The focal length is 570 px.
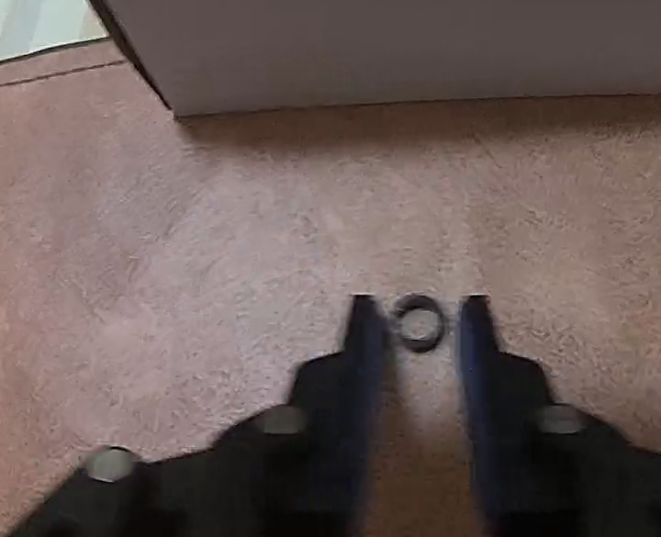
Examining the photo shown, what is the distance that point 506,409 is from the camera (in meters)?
0.090

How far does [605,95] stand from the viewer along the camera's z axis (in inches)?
5.63

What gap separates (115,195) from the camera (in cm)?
15.1

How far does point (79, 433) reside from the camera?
0.135 meters

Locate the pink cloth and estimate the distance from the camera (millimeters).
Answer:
(45, 323), 144 millimeters

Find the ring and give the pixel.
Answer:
(417, 323)

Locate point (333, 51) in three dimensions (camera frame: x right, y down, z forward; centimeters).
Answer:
(0.0, -5.0, 12.4)

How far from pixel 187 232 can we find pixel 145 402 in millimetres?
46

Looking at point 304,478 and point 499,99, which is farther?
point 499,99

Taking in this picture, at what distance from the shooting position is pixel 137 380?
13.7 centimetres

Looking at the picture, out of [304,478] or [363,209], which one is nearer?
[304,478]

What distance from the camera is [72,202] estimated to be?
0.152 metres

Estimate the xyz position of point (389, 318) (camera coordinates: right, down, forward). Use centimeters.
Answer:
(1.4, 1.2, 13.5)

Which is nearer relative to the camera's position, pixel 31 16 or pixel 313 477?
pixel 313 477

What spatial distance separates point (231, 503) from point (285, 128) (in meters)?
0.106

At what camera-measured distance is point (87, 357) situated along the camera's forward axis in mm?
140

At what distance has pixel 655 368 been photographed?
0.124 m

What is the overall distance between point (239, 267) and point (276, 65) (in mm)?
51

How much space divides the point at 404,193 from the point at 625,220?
6.0 cm
